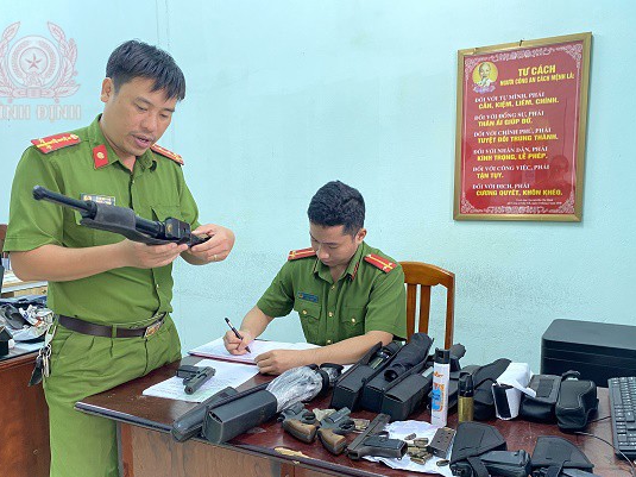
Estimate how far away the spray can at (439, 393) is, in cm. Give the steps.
Edge pixels: (442, 348), (437, 427)
Physical span ≈ 17.2 cm
Apparent span = √((442 − 437)² + (427 − 348)²) = 79 px
Focal length ≈ 560 px
Depth = focal length × physical span ÷ apparent span = 560 × 17.2 ÷ 79 = 121.9 cm
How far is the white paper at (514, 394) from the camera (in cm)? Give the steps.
Edge pixels: (512, 361), (512, 420)
Physical span ≈ 13.0 cm
Apparent span = 420 − 361 = 59 px
Depth = focal length × physical span ÷ apparent span = 560 × 13.0 ÷ 59 = 123.4 cm
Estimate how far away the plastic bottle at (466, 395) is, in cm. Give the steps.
Edge pixels: (465, 373), (465, 422)
Physical span ≈ 10.8 cm
Apparent span = 422 − 373 = 49 px
Depth = focal length × physical span ÷ apparent span = 560 × 10.8 ÷ 49 = 123.4 cm
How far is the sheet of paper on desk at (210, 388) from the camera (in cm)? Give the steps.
Edge pixels: (142, 394), (257, 370)
Physical span ≈ 31.3 cm
Apparent span = √((257 − 142)² + (394 − 370)²) = 117 px
Depth = focal length × physical span ÷ apparent span = 560 × 31.3 ÷ 117 = 149.8 cm
